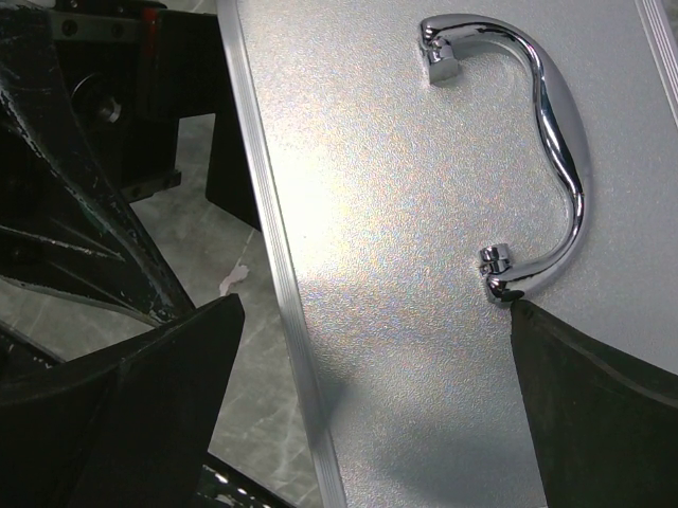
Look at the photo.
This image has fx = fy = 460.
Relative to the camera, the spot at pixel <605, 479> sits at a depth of 7.8 cm.
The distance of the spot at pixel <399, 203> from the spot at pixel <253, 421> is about 24.3 cm.
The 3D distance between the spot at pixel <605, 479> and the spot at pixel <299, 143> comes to 14.2 cm.
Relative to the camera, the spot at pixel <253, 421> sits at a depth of 34.3 cm.
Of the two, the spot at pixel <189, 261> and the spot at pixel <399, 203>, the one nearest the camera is the spot at pixel <399, 203>.
